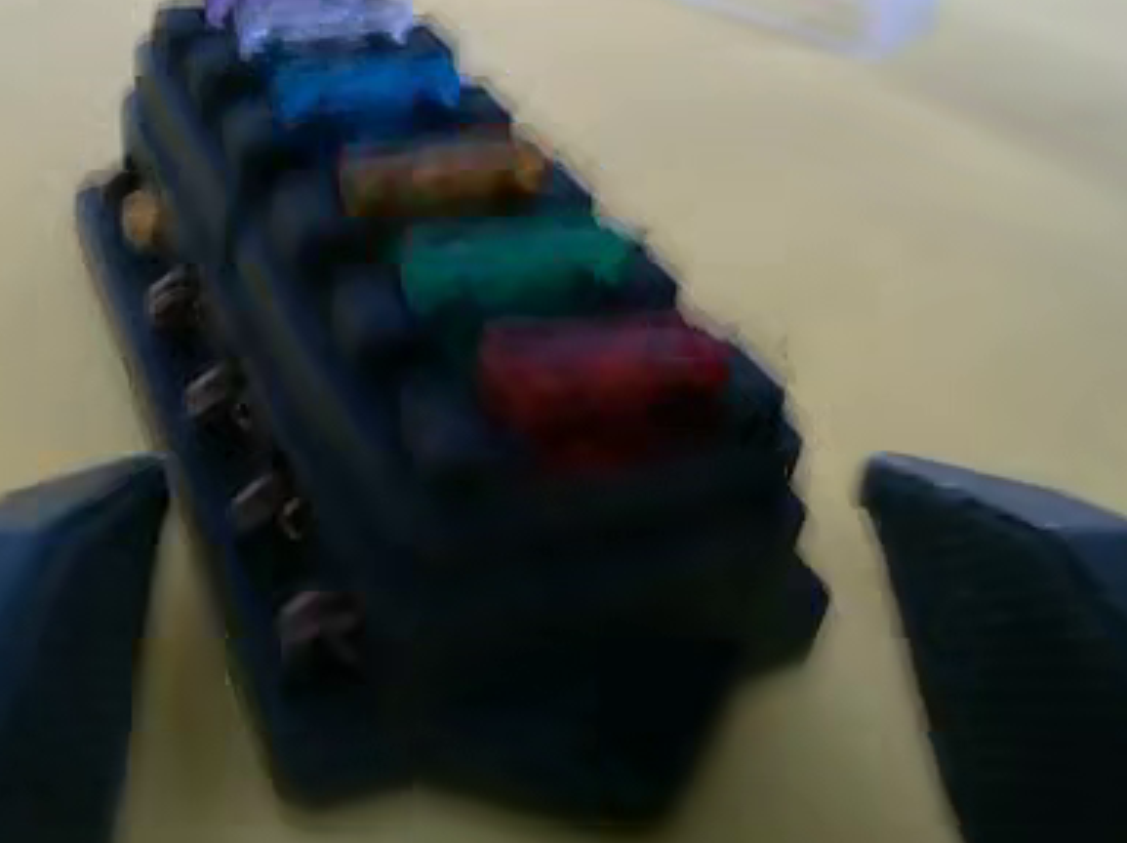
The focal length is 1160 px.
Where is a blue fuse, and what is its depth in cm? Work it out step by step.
Location: (384, 83)
Edge pixels: (270, 92), (460, 81)
Apparent size = √((460 - 270)² + (92 - 81)²) = 190 px
Physical size ≈ 2.2 cm
Depth = focal length × physical size / apparent size = 1160 × 2.2 / 190 = 13.4 cm
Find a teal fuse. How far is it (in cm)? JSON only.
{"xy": [560, 264], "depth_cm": 10.1}
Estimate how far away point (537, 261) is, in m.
0.10
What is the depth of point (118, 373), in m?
0.14
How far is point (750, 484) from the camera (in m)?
0.09
